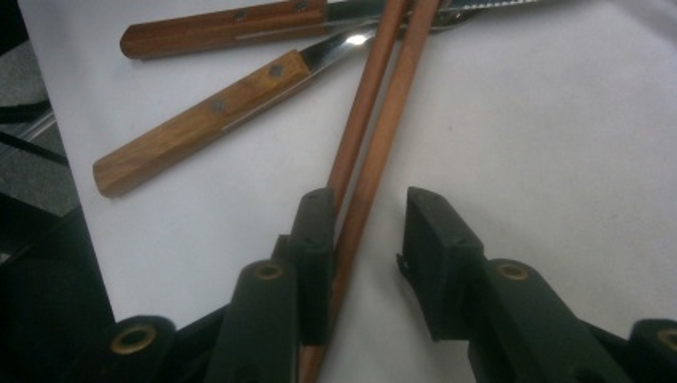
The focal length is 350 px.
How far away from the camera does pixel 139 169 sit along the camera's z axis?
0.138m

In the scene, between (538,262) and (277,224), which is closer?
(538,262)

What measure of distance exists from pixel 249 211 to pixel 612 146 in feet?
0.407

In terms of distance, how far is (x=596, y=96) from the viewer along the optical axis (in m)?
0.114

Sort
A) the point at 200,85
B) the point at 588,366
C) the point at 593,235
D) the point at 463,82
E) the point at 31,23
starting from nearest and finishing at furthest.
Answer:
1. the point at 588,366
2. the point at 593,235
3. the point at 463,82
4. the point at 200,85
5. the point at 31,23

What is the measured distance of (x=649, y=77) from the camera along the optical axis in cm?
11.2

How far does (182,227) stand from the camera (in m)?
0.136

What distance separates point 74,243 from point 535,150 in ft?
1.076

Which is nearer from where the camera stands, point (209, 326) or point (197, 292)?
point (209, 326)

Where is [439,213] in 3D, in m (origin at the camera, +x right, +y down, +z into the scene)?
(0.024, 0.005, 0.081)

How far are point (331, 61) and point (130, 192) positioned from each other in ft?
0.328

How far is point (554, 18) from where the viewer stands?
0.409ft

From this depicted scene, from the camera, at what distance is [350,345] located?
0.110m

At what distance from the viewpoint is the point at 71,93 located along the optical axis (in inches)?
6.70

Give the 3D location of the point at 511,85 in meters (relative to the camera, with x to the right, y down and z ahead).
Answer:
(0.061, -0.037, 0.122)

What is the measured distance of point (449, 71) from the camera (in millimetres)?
128

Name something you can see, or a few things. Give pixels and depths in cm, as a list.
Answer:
- chopsticks (376, 136): 10.1 cm
